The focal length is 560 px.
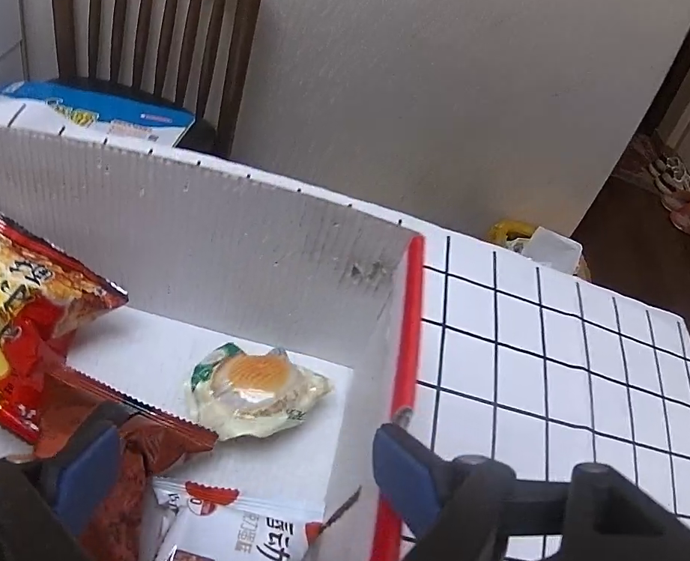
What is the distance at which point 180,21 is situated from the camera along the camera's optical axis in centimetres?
91.6

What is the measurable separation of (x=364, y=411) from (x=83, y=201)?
0.538 ft

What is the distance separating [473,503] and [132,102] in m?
1.012

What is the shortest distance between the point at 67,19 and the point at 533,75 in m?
0.904

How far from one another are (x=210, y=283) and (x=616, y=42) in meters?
0.971

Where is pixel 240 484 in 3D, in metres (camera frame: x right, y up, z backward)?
(-0.048, -0.098, -0.251)

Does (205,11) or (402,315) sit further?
(205,11)

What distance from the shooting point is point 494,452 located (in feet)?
0.991

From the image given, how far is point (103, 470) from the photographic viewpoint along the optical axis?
103 millimetres

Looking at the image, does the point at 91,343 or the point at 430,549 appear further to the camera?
the point at 91,343

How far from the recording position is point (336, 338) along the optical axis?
0.292 meters

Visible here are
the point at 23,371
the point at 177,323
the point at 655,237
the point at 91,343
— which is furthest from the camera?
the point at 655,237

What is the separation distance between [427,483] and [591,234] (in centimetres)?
200.1

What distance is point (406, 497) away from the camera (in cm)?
11.0

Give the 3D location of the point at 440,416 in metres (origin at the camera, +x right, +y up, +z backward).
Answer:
(0.056, -0.076, -0.308)

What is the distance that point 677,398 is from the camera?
1.222 ft

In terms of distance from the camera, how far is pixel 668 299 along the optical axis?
1777 mm

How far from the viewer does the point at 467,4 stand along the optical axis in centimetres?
89.0

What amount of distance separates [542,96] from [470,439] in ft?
2.920

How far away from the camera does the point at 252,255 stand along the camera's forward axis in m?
0.259

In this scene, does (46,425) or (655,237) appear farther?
(655,237)

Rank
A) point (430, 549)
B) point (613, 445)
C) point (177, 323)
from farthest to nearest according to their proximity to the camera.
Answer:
point (613, 445)
point (177, 323)
point (430, 549)

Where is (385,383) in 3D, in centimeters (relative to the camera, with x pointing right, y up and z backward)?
(1.6, -3.8, -20.5)
